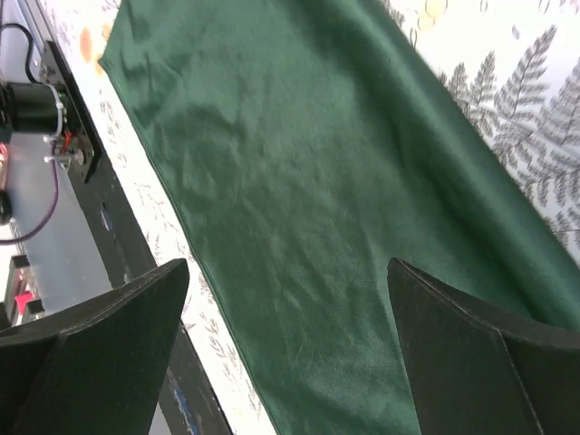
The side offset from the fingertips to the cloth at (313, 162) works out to 1.5 cm to the right.
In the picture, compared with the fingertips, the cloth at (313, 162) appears higher.
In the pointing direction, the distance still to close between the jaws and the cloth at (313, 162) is 8.5 cm.
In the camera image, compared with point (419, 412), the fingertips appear higher.
